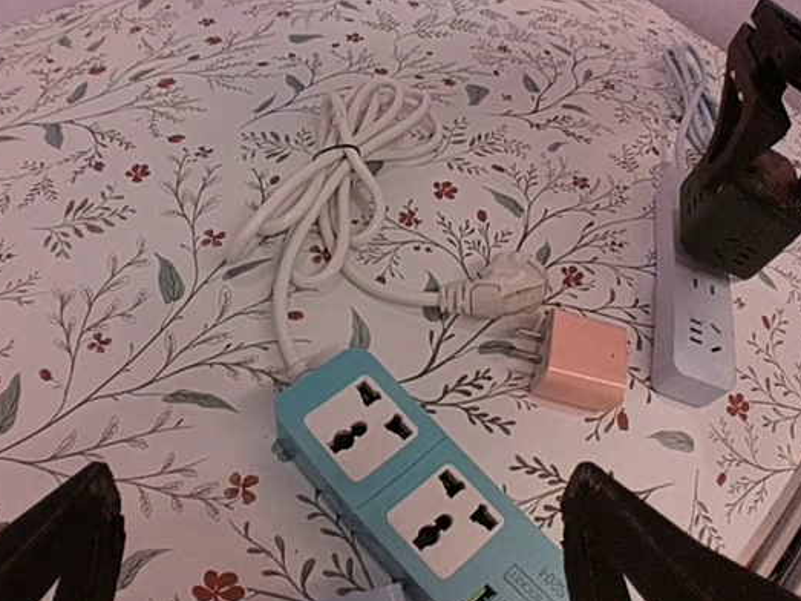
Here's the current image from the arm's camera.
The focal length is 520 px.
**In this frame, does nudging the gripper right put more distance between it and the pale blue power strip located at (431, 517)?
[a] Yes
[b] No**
[b]

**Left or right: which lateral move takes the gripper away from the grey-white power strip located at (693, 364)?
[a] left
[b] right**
[a]

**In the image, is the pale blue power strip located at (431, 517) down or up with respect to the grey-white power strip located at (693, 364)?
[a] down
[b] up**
[a]

